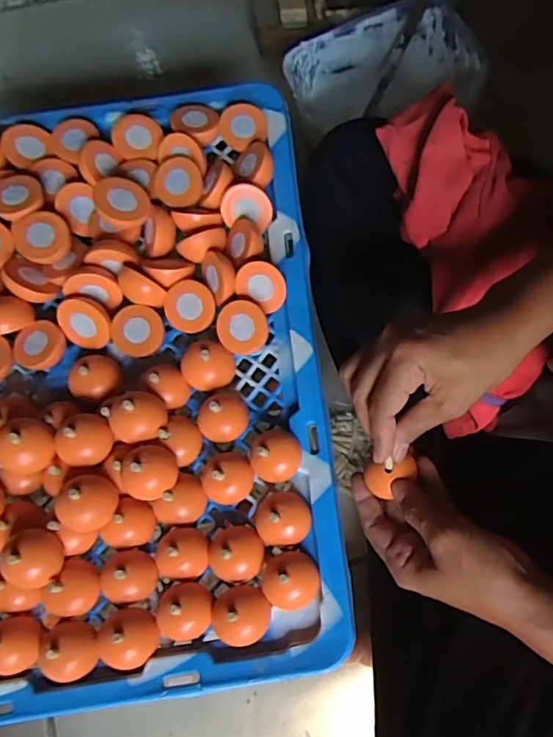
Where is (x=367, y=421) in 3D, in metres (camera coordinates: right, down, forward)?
(0.064, 0.038, 0.349)

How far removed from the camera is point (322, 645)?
339 mm

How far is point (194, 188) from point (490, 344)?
274 millimetres

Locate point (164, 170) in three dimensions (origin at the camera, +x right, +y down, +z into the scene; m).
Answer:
(-0.073, -0.145, 0.487)

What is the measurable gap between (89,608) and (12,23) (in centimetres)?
79.2

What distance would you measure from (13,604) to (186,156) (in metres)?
0.357

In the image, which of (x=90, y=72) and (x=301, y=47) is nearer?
(x=301, y=47)

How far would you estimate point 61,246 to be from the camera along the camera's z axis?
1.580 ft

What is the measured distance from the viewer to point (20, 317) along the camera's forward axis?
0.479m

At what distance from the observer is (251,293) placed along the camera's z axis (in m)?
0.447

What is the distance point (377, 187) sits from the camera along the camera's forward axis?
0.472m

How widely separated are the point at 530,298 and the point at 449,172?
139mm

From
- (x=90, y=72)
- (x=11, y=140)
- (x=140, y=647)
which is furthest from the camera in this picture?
(x=90, y=72)

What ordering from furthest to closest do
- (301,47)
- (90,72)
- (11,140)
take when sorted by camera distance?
(90,72) > (301,47) > (11,140)

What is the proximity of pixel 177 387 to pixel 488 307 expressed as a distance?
23.7 centimetres

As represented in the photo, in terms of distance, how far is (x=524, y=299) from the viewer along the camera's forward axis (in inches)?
12.84

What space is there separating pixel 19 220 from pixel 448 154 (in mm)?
326

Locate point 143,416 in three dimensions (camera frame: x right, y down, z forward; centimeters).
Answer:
(-8.4, 4.0, 41.5)

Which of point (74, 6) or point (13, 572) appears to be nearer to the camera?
point (13, 572)

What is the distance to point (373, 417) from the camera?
336mm

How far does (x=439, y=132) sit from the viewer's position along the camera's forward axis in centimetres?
42.4

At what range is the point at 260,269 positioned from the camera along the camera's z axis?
0.438 m

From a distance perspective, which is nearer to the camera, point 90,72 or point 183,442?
point 183,442
